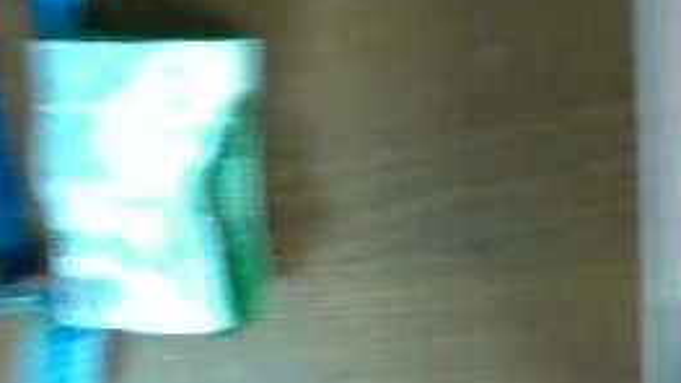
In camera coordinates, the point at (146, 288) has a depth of 26 cm.
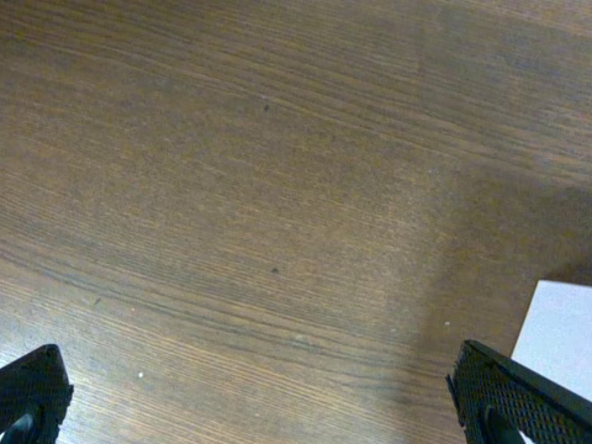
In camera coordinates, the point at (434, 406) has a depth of 27 cm.
